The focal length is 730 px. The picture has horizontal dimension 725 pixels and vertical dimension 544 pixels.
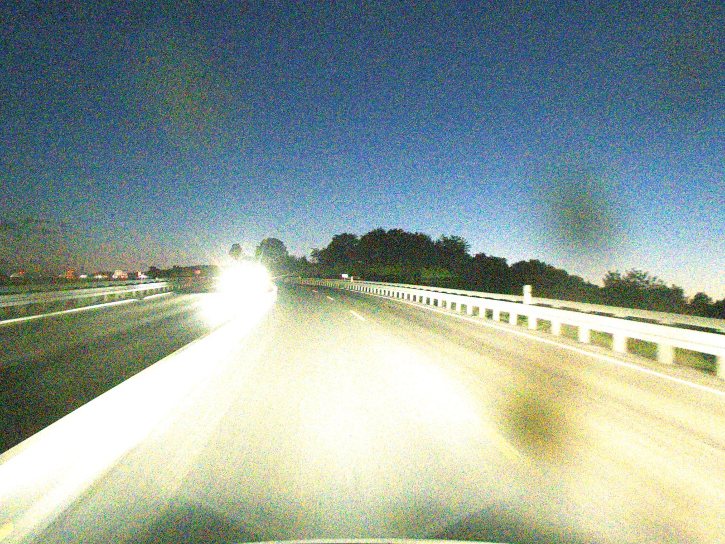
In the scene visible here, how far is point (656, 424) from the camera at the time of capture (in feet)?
25.2

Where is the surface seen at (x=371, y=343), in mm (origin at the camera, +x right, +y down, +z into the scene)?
(191, 1470, 15689)

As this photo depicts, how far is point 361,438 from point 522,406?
2.59m

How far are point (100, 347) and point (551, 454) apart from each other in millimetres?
10425

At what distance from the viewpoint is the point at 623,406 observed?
879cm

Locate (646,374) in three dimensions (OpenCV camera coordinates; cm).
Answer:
(438, 151, 1140)

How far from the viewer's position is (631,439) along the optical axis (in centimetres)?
698

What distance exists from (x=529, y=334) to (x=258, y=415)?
12265 millimetres

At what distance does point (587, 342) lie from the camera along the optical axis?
16660 millimetres

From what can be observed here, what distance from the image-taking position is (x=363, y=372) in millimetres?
11222

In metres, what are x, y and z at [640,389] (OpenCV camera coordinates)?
(3.77, 1.51, 10.04)

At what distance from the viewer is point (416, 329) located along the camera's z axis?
19803 mm

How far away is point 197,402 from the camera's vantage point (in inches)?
330

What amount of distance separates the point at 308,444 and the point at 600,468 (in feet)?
8.07

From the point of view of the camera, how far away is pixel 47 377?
10187 mm

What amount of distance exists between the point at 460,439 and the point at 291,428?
5.33ft

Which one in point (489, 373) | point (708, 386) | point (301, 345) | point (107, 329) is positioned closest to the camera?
point (708, 386)

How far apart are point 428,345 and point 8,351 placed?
830cm

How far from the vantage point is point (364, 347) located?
14.9 m

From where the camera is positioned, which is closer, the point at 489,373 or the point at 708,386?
the point at 708,386

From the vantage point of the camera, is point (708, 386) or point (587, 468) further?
point (708, 386)

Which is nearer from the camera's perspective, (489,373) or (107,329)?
(489,373)

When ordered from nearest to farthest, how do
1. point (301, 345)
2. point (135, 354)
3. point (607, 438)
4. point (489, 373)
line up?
point (607, 438) → point (489, 373) → point (135, 354) → point (301, 345)
